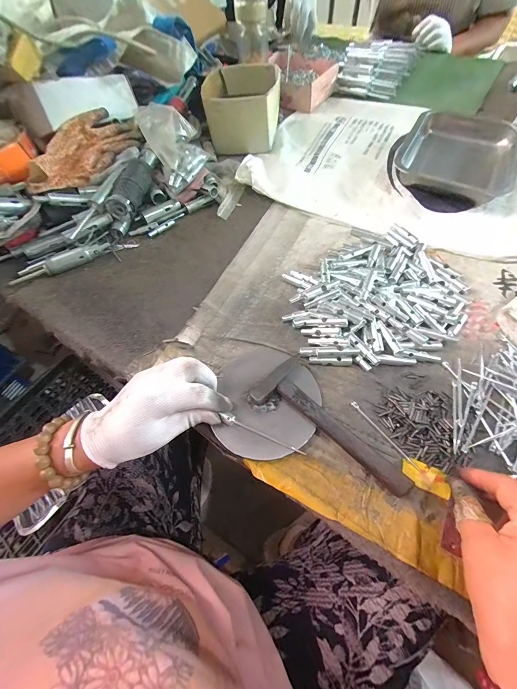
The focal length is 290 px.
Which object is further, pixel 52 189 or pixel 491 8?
pixel 491 8

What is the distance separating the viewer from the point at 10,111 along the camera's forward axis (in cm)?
45.3

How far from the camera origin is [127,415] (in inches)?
10.76

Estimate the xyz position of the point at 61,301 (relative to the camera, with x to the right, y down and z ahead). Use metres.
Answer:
(-0.289, -0.063, 0.423)

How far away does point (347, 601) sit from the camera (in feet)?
1.144

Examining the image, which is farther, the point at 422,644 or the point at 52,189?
the point at 52,189

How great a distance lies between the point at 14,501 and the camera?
0.921ft

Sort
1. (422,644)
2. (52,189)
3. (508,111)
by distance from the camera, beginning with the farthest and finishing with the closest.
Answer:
(508,111)
(52,189)
(422,644)

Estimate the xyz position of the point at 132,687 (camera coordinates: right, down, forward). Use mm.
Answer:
(-88, 240, 201)

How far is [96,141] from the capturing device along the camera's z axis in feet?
1.570

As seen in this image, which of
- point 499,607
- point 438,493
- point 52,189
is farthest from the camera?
point 52,189

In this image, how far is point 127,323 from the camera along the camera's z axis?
400mm

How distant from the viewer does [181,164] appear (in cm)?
49.9

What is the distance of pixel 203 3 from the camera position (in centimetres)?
74.0

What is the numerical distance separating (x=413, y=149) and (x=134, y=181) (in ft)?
1.726

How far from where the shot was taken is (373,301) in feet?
1.231

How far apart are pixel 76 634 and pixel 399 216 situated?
628 mm

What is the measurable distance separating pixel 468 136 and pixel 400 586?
31.64 inches

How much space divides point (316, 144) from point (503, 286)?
1.474 ft

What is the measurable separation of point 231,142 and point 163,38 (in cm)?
18.7

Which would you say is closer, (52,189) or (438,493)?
(438,493)

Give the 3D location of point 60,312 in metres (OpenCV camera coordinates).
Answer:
(-0.283, -0.045, 0.411)

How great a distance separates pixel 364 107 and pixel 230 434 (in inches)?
30.98
